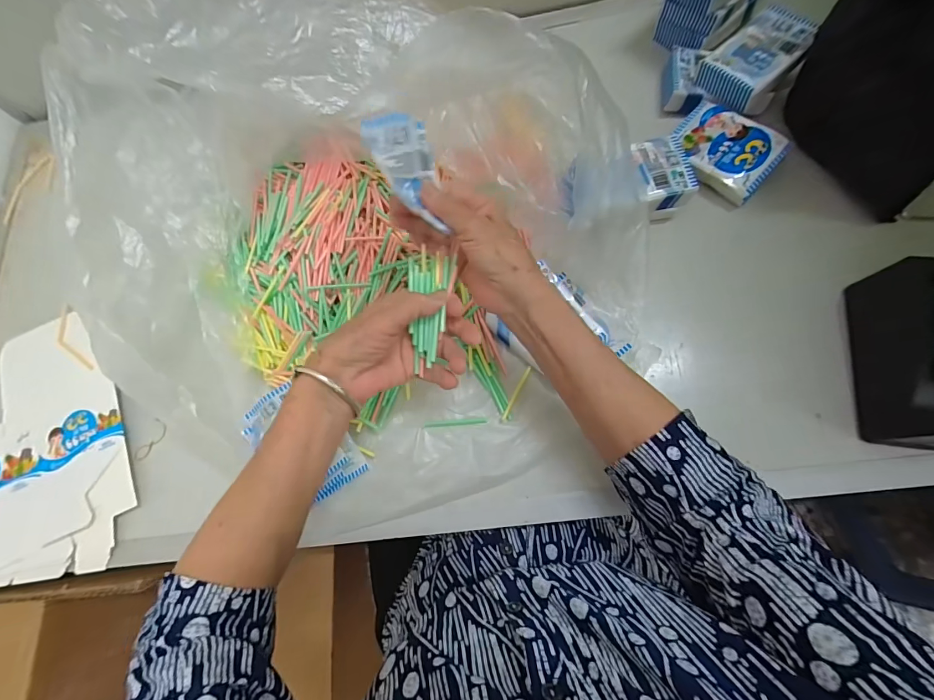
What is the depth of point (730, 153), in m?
0.403
